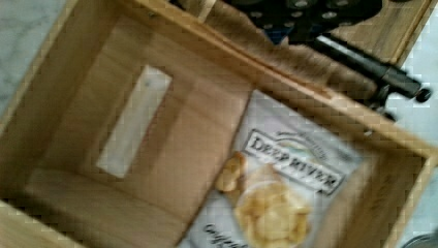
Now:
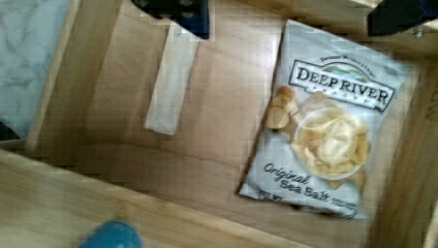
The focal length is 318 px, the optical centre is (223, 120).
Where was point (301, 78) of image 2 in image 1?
[255, 147]
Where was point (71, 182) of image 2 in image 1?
[4, 213]
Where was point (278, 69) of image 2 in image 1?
[237, 133]
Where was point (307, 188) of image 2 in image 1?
out of view
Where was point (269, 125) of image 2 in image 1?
[218, 185]
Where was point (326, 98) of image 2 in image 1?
[275, 172]
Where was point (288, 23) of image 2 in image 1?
[255, 92]
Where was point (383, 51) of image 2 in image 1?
[342, 134]
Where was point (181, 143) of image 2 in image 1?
[133, 184]
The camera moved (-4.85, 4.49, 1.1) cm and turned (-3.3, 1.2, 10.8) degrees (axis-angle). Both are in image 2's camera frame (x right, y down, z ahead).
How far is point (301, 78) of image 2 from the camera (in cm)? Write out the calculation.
In image 1: (255, 147)
Lens distortion: small
Corrected for the turn = (255, 147) rotated by (3.3, -1.2, -10.8) degrees = (251, 123)
Parallax in x = 251 − 301 = -50 px
Pixels from centre = 251 − 223 = 28 px
Depth = (focal length × move right − pixels from centre × move ahead) / parallax = (318 × (-4.85) − 28 × 1.1) / (-50) = (-1542.3 − 30.8) / (-50) = -1573.1 / (-50) = 31.5 cm
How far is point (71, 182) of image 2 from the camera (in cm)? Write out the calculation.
In image 1: (4, 213)
Lens distortion: small
Corrected for the turn = (4, 213) rotated by (3.3, -1.2, -10.8) degrees = (18, 234)
Parallax in x = 18 − 71 = -53 px
Pixels from centre = 18 − 223 = -205 px
Depth = (focal length × move right − pixels from centre × move ahead) / parallax = (318 × (-4.85) − (-205) × 1.1) / (-53) = (-1542.3 − (-225.5)) / (-53) = -1316.8 / (-53) = 24.8 cm
